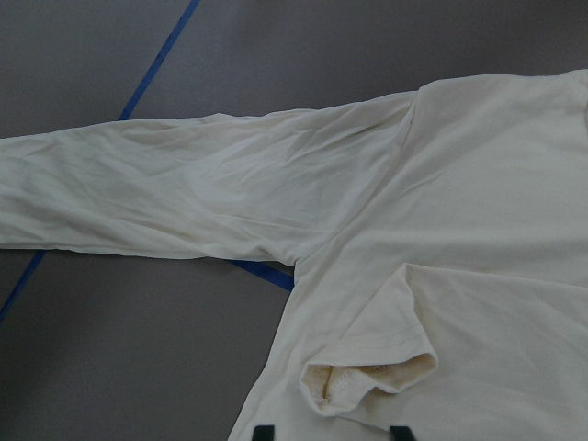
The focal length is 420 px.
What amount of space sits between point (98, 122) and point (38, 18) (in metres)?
0.189

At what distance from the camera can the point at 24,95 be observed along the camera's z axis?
1.447 feet

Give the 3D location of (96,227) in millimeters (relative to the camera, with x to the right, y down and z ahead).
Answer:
(-166, 7, 356)

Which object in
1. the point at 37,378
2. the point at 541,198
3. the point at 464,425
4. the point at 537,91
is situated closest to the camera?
the point at 464,425

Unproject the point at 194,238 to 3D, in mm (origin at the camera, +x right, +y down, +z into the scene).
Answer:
(-78, 15, 330)

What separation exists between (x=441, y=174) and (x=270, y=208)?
0.414 ft

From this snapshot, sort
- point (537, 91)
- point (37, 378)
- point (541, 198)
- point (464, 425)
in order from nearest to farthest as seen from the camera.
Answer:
point (464, 425)
point (541, 198)
point (537, 91)
point (37, 378)

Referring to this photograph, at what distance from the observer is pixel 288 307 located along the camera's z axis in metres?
0.294

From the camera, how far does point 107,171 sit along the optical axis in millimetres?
375

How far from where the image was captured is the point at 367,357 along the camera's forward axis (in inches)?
10.26

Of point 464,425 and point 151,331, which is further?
point 151,331

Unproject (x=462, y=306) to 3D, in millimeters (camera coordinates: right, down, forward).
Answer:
(105, 55, 266)

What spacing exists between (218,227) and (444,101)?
0.195 m

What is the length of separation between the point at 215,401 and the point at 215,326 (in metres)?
0.050

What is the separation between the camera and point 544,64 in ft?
1.004

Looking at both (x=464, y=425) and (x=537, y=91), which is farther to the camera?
(x=537, y=91)

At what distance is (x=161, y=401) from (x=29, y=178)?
245 millimetres

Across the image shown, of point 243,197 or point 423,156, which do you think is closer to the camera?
point 423,156

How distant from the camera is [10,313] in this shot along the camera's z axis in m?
0.355

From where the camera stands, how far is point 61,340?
33.4 cm

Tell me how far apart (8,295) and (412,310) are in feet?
1.093

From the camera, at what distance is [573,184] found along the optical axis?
0.898 ft

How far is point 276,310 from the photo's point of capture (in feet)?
0.976
